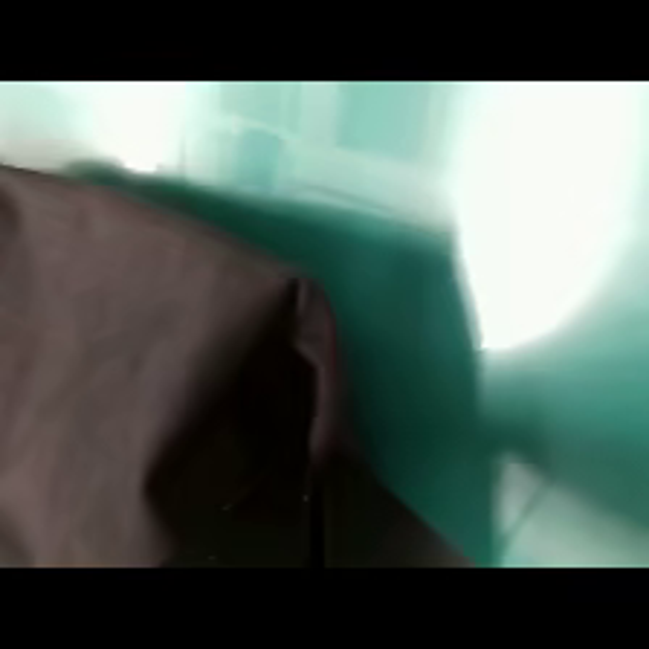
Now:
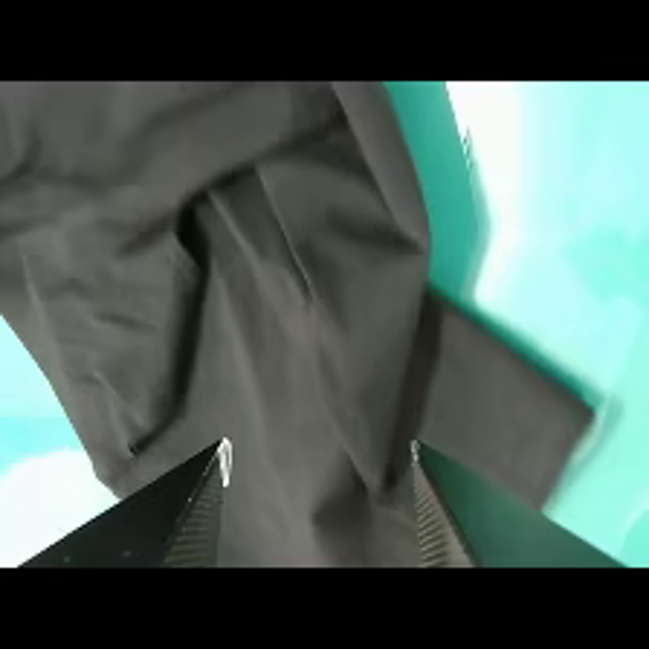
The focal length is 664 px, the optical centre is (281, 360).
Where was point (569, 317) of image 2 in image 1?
out of view
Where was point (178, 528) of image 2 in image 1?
on the gripper
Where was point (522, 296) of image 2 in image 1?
out of view
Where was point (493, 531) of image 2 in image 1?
on the gripper
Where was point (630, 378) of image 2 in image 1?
out of view
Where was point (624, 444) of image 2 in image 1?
out of view
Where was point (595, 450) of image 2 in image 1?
out of view
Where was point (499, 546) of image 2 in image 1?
on the gripper
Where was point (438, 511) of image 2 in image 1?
on the gripper
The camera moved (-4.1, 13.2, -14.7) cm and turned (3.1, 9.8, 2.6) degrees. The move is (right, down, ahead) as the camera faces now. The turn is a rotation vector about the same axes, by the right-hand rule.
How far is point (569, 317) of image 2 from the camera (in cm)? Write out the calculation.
Match in image 1: out of view, so can't triangulate
Depth by eye ~ 30.9 cm
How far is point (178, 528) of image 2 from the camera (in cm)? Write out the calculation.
Match in image 1: it moves with the camera, so can't triangulate
Depth by eye ~ 12.6 cm
